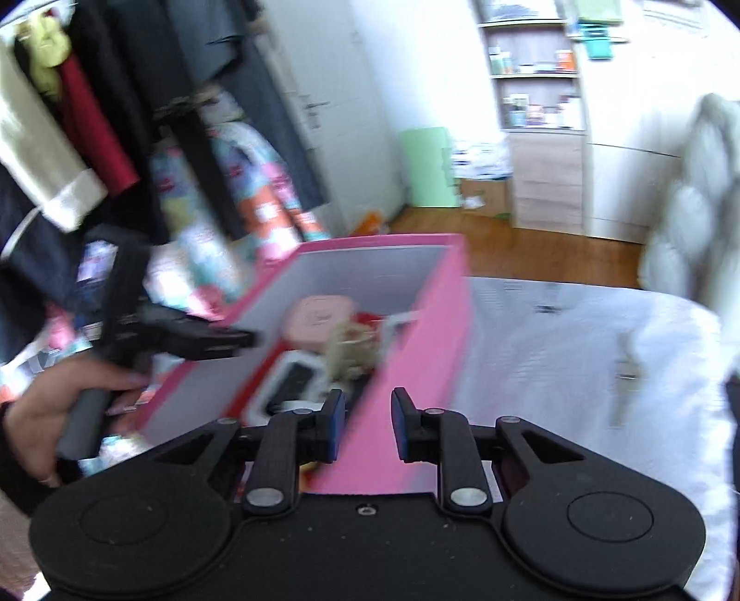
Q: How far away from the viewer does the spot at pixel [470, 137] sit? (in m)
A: 1.89 m
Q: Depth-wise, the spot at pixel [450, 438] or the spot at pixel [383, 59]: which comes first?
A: The spot at pixel [450, 438]
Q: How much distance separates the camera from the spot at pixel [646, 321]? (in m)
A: 0.27 m
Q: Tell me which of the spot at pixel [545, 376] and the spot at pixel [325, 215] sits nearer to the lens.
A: The spot at pixel [545, 376]
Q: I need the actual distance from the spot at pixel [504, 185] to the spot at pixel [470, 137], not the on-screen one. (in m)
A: 0.40 m
